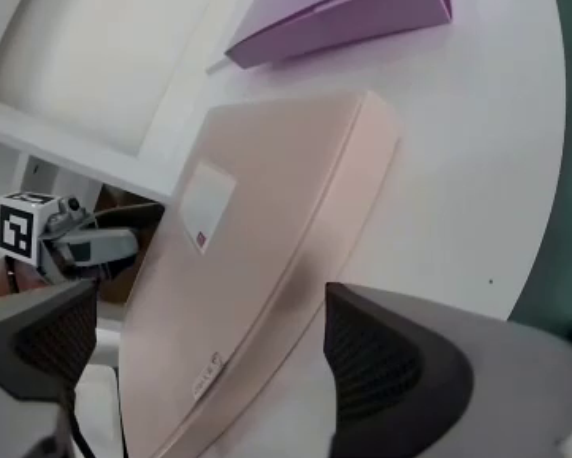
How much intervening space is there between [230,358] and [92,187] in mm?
554

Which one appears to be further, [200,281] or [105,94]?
[105,94]

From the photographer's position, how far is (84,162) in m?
0.247

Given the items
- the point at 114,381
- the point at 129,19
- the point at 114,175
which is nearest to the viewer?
the point at 114,175

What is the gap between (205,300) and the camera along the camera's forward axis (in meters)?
0.148

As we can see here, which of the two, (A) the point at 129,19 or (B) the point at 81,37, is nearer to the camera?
(B) the point at 81,37

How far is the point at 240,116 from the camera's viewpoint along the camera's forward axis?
18.7 centimetres

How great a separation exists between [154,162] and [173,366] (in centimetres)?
48.3

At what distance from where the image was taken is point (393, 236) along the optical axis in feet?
0.410

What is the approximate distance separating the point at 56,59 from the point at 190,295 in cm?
60.9

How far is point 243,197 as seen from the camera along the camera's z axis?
0.148 m

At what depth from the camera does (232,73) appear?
0.350 m

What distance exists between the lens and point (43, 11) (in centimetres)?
20.4

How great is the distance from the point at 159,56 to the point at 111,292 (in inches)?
21.63

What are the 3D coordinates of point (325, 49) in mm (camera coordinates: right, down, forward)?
(46, -155, 184)

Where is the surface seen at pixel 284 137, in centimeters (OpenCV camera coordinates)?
(0.1, -5.2, 13.4)

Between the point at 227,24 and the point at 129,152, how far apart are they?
0.410 metres

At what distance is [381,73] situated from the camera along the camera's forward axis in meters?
0.142

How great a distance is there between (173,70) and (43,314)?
0.612m

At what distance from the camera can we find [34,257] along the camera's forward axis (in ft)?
0.531

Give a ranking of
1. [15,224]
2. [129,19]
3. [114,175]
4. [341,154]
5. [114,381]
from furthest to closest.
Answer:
[114,381] → [129,19] → [114,175] → [15,224] → [341,154]

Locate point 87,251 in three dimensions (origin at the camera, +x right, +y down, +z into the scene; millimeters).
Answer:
(-193, 33, 191)

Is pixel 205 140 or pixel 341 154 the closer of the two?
pixel 341 154
